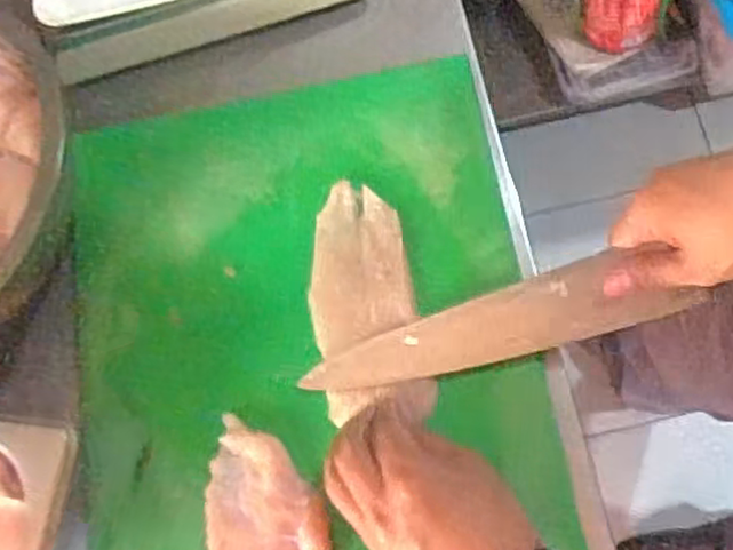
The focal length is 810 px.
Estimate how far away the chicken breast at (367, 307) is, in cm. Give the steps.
Opposite edges: (341, 180), (382, 402)
True size ≈ 14.9 cm
Size in pixels = sqrt((382 - 341)^2 + (402 - 180)^2) = 226 px
Depth = focal length * true size / size in pixels = 810 * 14.9 / 226 = 53.4 cm
